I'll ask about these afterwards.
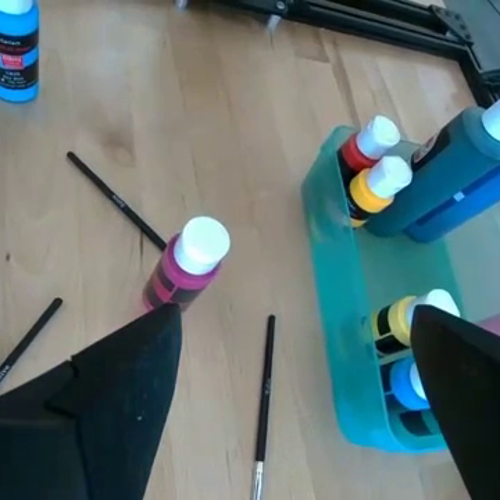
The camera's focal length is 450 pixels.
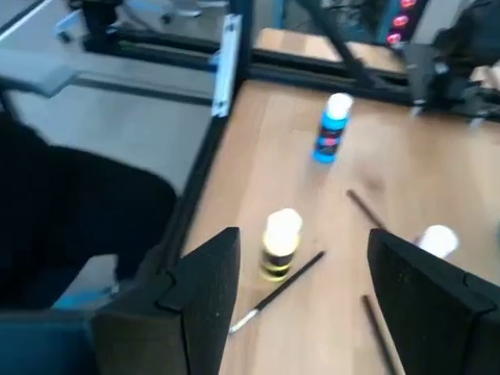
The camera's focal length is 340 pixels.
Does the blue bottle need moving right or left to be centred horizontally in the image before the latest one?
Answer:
Right
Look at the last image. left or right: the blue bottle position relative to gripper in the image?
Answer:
Right
